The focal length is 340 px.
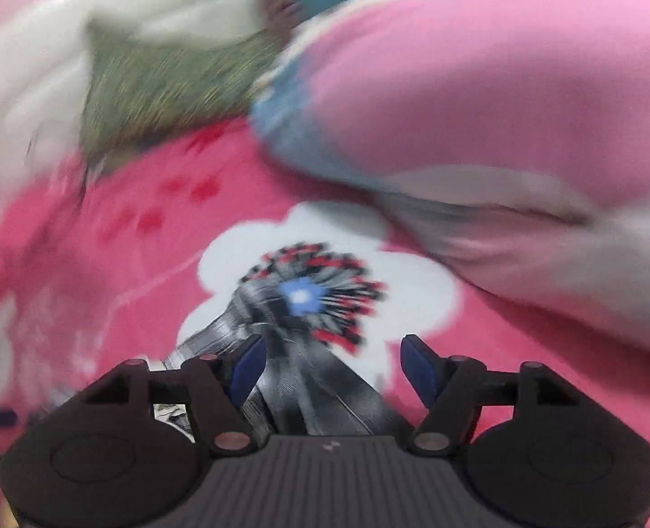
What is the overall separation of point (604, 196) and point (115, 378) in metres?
0.243

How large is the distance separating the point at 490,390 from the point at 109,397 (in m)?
0.105

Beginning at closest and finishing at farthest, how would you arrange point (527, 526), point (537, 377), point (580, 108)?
point (527, 526) → point (537, 377) → point (580, 108)

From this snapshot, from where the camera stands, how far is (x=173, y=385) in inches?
3.26

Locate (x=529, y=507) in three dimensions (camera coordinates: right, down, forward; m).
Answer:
(0.034, 0.039, 0.037)

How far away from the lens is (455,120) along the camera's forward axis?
0.197 metres

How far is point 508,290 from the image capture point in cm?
23.7

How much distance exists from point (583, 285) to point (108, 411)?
0.820ft

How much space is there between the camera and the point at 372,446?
58mm

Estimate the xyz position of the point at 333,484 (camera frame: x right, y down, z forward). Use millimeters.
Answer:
(1, 37, 49)

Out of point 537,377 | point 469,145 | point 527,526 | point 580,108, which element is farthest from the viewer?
point 469,145

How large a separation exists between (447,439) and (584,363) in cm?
23.0

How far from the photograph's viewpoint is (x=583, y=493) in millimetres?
36

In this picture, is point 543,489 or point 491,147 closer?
point 543,489

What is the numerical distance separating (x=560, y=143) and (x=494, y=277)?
120 millimetres

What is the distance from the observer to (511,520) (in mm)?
36

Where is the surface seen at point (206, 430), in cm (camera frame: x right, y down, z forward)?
(-2.5, 3.5, 6.2)

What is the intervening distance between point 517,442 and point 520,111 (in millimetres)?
189

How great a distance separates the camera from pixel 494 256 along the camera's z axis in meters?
0.228

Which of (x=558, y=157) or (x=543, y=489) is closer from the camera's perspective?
(x=543, y=489)

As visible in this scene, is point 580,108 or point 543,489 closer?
point 543,489

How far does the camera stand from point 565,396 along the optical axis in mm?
67

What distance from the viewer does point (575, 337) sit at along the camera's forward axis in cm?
21.4
